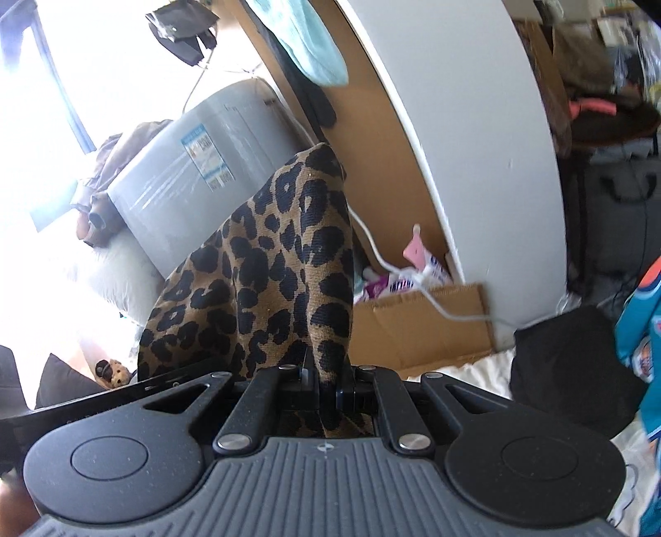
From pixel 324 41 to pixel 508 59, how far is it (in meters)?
0.385

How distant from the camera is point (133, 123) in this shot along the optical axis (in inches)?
35.42

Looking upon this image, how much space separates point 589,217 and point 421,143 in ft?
1.658

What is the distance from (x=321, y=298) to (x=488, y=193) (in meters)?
0.454

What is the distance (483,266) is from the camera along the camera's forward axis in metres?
0.523

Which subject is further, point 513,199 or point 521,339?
point 521,339

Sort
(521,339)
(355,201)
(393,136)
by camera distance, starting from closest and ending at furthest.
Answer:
1. (521,339)
2. (393,136)
3. (355,201)

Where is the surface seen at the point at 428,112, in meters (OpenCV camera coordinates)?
(0.148, -0.250, 0.390)

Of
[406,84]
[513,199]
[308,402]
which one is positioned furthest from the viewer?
[513,199]

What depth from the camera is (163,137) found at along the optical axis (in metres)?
0.552

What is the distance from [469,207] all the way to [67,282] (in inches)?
45.35

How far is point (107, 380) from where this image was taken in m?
0.786

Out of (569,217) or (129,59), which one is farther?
(129,59)

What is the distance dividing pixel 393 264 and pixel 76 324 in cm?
106.7

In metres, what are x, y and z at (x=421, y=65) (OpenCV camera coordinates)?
(0.133, -0.310, 0.349)

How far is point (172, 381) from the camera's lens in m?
0.156

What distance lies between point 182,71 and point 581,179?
119.1 cm

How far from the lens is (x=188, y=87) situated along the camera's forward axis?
81.1 centimetres

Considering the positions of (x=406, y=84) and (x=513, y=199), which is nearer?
(x=406, y=84)

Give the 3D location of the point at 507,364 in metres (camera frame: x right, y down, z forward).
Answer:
(0.389, 0.179, 0.569)

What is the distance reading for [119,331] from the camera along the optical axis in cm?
85.2

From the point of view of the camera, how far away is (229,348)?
0.181 metres

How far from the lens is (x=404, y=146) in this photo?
71.8 centimetres
